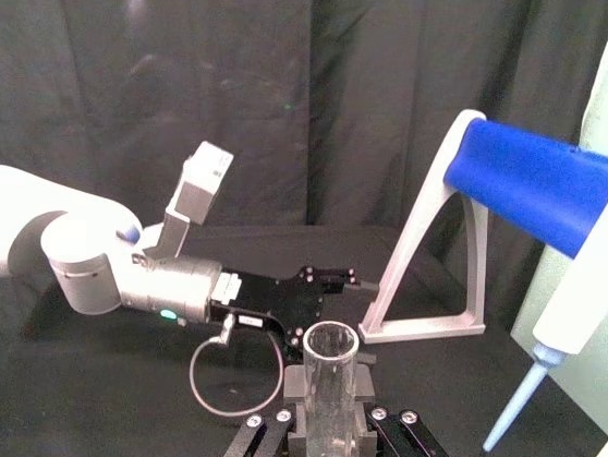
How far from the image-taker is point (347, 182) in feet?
2.71

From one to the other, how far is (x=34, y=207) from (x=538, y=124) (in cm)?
78.8

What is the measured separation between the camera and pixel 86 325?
19.96 inches

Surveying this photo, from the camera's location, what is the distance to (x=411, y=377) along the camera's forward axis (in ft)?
1.57

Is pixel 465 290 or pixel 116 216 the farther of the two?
pixel 465 290

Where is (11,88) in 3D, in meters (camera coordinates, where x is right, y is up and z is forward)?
(-0.475, 0.227, 0.685)

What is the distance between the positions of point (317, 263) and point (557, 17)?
553mm

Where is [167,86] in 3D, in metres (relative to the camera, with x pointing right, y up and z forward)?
(-0.226, 0.235, 0.708)

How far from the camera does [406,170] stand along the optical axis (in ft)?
2.70

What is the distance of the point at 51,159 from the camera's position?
0.74 meters

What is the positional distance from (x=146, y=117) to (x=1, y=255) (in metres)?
0.42

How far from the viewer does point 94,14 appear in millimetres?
653

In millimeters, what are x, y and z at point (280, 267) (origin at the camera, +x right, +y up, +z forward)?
(-38, -63, 692)

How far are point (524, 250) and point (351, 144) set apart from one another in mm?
415

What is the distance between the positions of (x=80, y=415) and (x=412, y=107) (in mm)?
677

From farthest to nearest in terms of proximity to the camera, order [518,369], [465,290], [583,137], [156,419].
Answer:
1. [583,137]
2. [465,290]
3. [518,369]
4. [156,419]

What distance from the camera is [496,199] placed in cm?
37.7

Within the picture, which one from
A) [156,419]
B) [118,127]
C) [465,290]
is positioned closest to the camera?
[156,419]

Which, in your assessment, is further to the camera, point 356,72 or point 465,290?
point 356,72

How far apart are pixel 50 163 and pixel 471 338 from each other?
734mm

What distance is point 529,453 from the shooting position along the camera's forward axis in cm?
39.5

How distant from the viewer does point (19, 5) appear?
0.64 m

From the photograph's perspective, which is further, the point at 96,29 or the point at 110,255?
the point at 96,29
